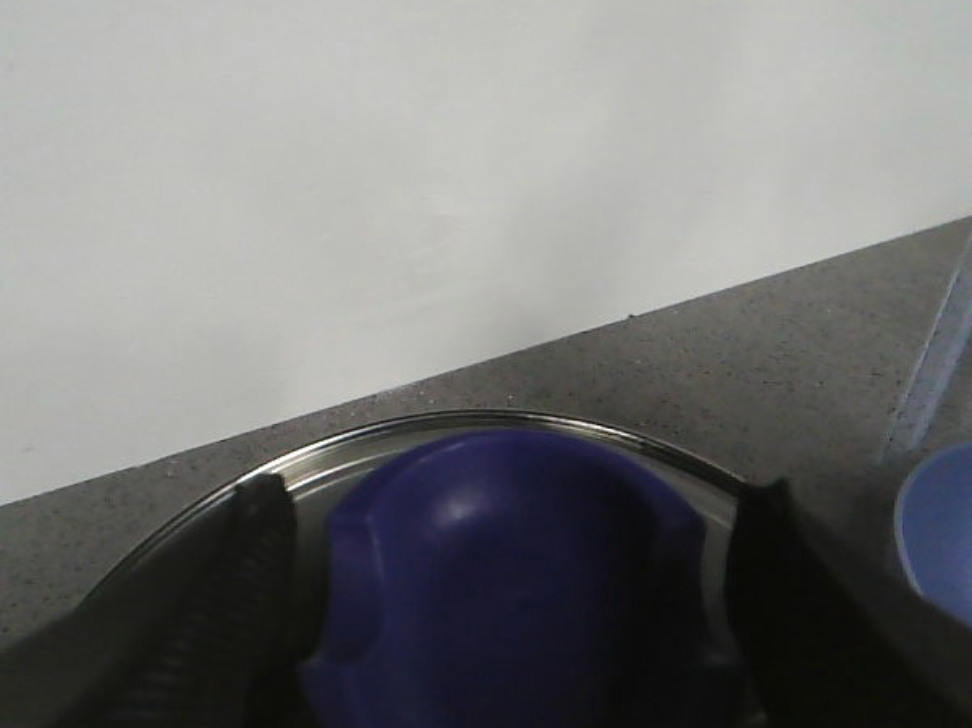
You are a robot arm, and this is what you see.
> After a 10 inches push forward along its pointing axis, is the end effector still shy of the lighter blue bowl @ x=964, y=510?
No.
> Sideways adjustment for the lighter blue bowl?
7 inches right.
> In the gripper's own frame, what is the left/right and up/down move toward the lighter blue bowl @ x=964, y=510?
7 inches right, 5 inches down.
